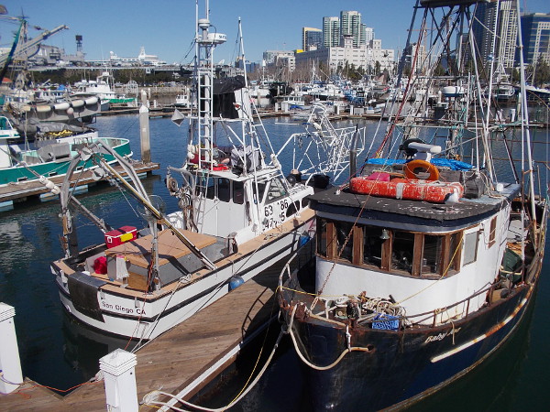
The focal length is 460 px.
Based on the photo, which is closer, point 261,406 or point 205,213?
point 261,406

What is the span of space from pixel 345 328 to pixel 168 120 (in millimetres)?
73903

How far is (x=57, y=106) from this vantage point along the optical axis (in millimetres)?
44031

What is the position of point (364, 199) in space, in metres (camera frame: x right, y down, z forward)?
(1.80, -0.14, 9.34)

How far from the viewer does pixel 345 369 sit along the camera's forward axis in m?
8.49

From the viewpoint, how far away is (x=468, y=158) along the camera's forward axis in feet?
128

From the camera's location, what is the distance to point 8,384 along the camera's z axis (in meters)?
9.31

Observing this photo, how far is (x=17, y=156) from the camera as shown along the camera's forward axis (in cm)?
3116

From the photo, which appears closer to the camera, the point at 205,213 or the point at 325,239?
the point at 325,239

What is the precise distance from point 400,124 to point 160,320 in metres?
11.5

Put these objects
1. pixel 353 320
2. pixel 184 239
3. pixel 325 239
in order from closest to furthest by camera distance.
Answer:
pixel 353 320, pixel 325 239, pixel 184 239

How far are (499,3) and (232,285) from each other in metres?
10.5

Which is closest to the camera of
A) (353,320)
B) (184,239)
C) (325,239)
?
(353,320)

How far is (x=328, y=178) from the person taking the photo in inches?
814

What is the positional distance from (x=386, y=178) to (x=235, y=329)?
5.16 metres

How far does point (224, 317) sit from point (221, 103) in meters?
7.33

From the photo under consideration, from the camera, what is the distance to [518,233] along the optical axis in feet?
53.6

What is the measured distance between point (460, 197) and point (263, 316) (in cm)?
562

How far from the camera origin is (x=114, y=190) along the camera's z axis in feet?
107

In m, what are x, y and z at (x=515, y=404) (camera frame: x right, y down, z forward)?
(5.79, 4.77, 11.14)

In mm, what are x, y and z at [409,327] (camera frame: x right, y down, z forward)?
(2582, 2335, 8906)

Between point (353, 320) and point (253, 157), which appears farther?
point (253, 157)

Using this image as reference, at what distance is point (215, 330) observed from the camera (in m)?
11.4
